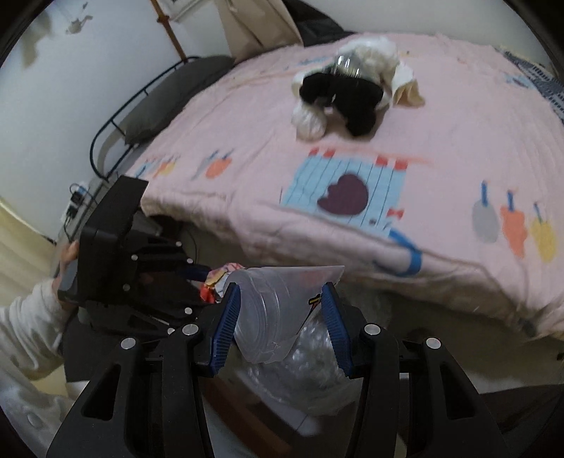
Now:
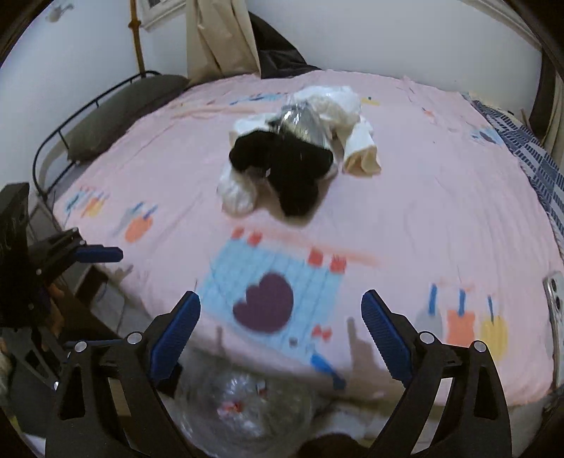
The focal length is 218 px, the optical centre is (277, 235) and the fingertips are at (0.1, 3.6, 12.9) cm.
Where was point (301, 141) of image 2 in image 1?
[355, 77]
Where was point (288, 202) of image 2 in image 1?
[353, 121]
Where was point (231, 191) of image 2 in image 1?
[304, 119]
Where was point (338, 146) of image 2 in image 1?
[386, 88]
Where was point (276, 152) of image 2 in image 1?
[337, 84]
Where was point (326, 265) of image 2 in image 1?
[391, 166]
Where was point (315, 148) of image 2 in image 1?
[367, 81]
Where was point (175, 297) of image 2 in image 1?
[262, 204]
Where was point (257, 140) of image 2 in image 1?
[319, 79]
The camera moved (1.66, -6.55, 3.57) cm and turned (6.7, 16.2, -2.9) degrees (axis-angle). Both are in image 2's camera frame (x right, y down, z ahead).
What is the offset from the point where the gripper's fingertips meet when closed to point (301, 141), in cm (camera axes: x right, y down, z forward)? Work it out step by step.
Match in image 1: (355, 77)
Lens distortion: too large to triangulate
Depth by eye ≈ 18.6 cm
Right of the camera ≈ 2.2 cm
Down from the camera ≈ -8.7 cm
Offset = (right, down, depth) - fingertips = (2.2, -8.7, 18.6) - (0.1, 3.6, 12.9) = (2.1, -12.3, 5.7) cm
Is that point where the fingertips would close? no
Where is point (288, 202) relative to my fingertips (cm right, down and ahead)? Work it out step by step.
Match in image 1: (353, 121)
Lens distortion: too large to triangulate
Depth by eye ≈ 19.7 cm
Right of the camera = (x - centre x) × depth / focal length = (288 - 277) × 19.7 / 218 = 1.0 cm
Down from the camera = (y - centre y) × depth / focal length = (202 - 235) × 19.7 / 218 = -3.0 cm
Offset = (right, down, depth) - fingertips = (1.0, -3.0, 19.7) - (0.1, 3.6, 12.9) = (0.9, -6.6, 6.8) cm
Is that point where the fingertips would close? no
